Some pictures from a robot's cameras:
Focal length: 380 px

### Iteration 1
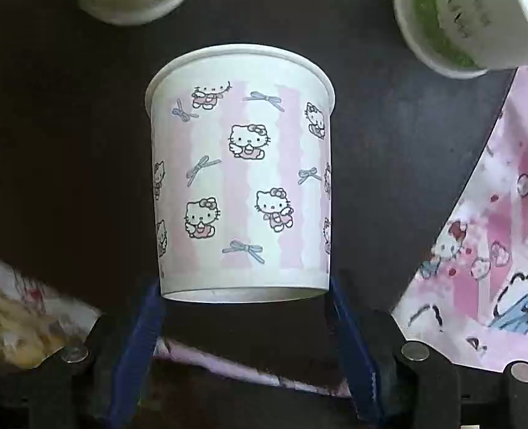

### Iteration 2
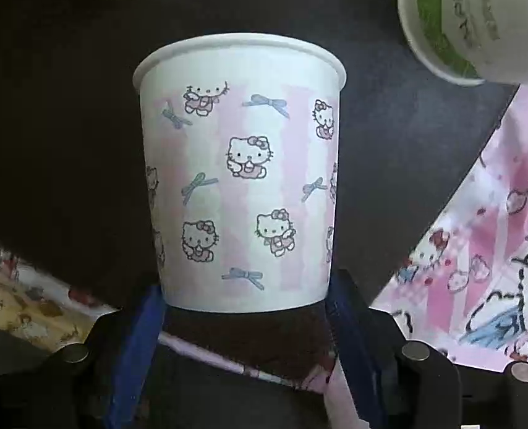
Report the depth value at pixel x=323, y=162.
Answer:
Somewhere near 10.1 cm.
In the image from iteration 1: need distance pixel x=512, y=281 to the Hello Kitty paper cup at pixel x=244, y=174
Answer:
I'd say 18.1 cm.
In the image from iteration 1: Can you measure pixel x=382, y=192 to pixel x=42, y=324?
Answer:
I get 32.7 cm.
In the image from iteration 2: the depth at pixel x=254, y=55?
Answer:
Its depth is about 8.7 cm.
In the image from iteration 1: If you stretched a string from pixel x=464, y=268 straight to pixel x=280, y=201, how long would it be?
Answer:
roughly 15.1 cm
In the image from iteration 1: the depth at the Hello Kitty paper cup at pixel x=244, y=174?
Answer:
9.8 cm from the camera.
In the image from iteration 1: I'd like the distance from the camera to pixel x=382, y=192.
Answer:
It's about 18.9 cm away.
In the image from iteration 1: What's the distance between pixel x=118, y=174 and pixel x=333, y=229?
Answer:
Looks like 11.5 cm.
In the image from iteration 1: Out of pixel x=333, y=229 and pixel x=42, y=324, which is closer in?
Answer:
That's pixel x=333, y=229.
